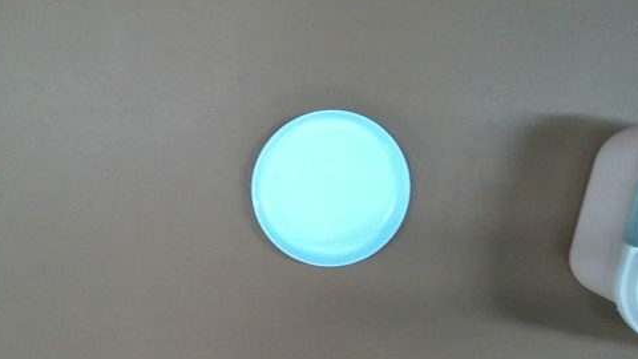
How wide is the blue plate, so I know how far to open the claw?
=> ~187 millimeters
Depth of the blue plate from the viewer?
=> ~619 millimeters
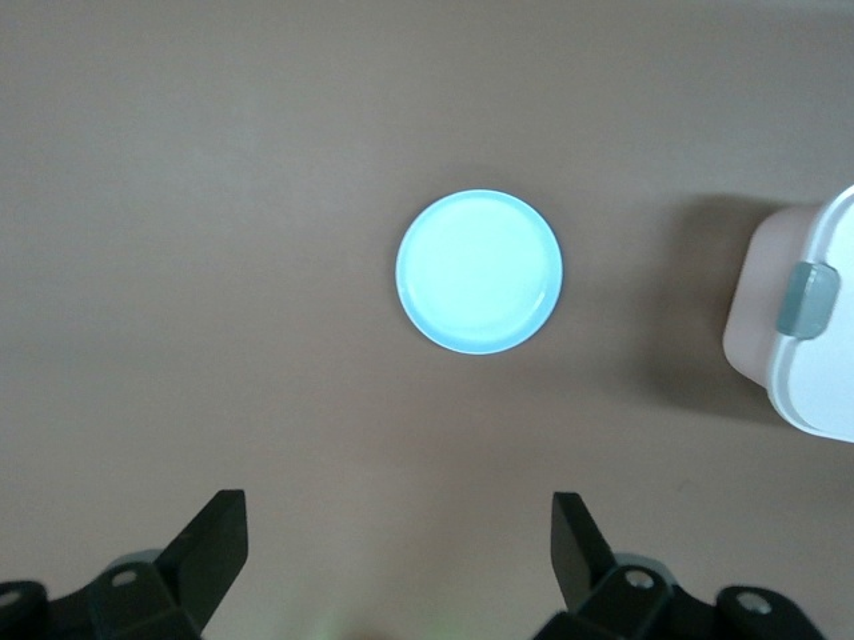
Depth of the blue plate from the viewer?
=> ~589 millimeters
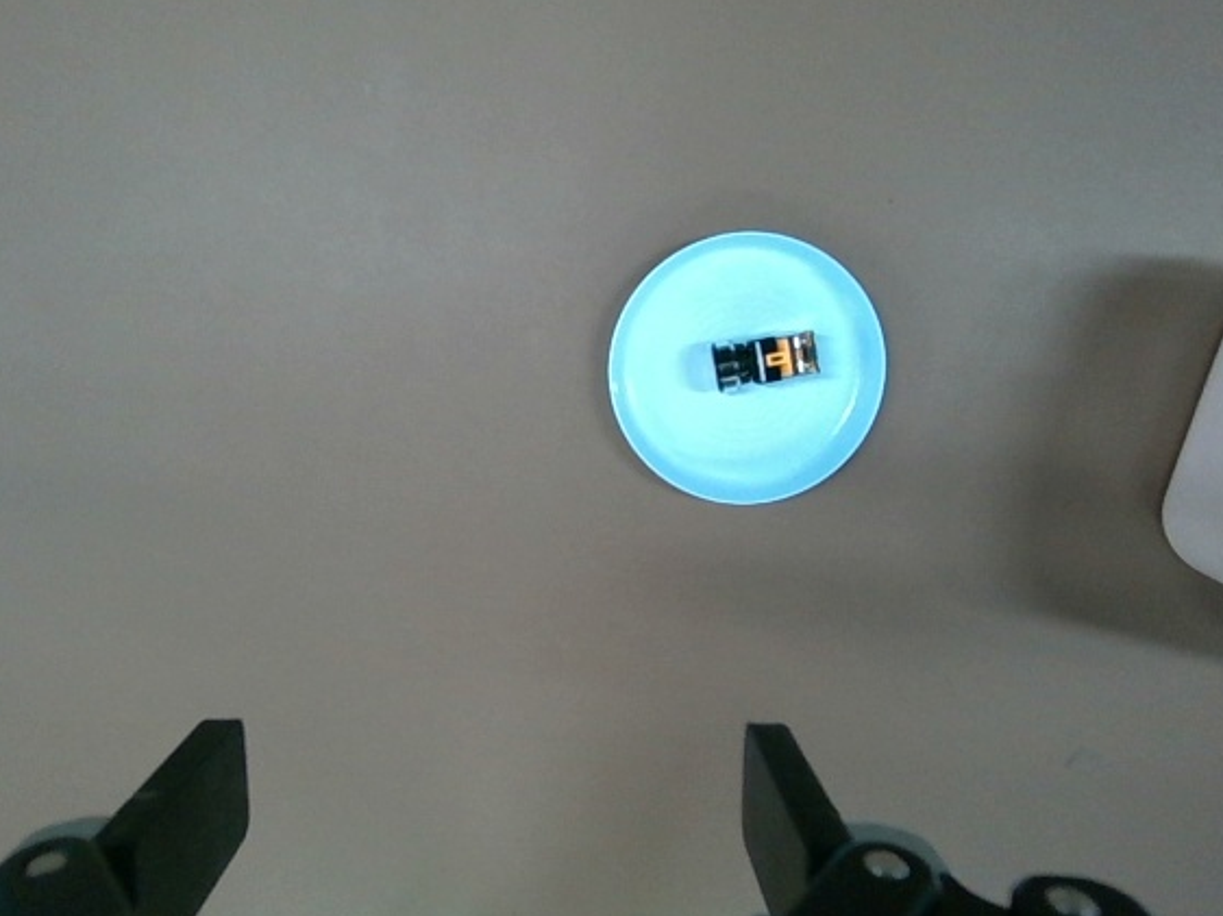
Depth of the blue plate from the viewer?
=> ~591 millimeters
